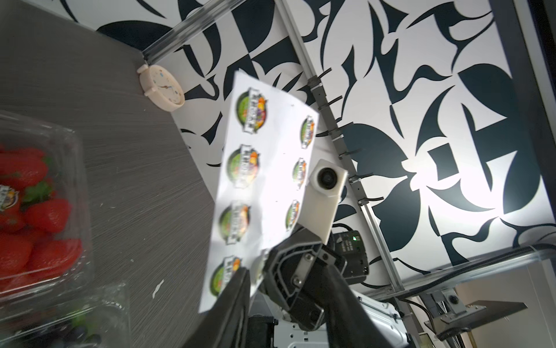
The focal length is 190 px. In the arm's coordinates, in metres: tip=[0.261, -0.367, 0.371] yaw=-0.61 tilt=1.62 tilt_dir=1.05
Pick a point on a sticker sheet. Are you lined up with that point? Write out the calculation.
Sticker sheet: pixel (271, 131)
Spot straight below the gripper: below the image
Error right in the image: about -0.056 m
Error up in the image: about 0.039 m
Image right, in the arm's axes = (cos(yaw), sin(yaw)) = (cos(-0.61), sin(-0.61)) = (0.820, -0.573)
Image up, in the arm's axes = (-sin(yaw), cos(yaw)) = (0.573, 0.820)
Move = error right * image right + error up * image up = -0.056 * (0.820, -0.573) + 0.039 * (0.573, 0.820) = (-0.024, 0.064) m
Target = tip + move = (0.261, -0.367) + (-0.024, 0.064) = (0.237, -0.303) m
Distance to move = sqrt((-0.024)^2 + 0.064^2) = 0.068 m
Lined up (within 0.02 m)? 0.068 >= 0.02, so no
